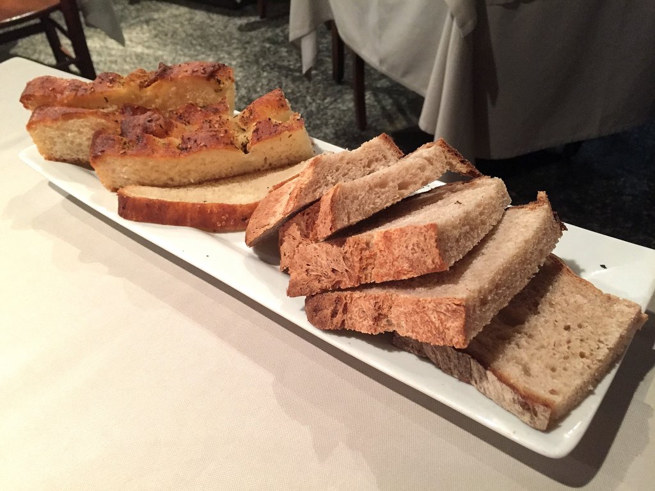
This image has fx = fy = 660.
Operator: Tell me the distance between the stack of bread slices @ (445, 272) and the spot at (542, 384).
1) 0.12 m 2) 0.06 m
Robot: 2
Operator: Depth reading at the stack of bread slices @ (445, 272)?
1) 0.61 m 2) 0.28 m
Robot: 2
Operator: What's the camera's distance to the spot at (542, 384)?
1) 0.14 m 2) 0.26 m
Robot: 2
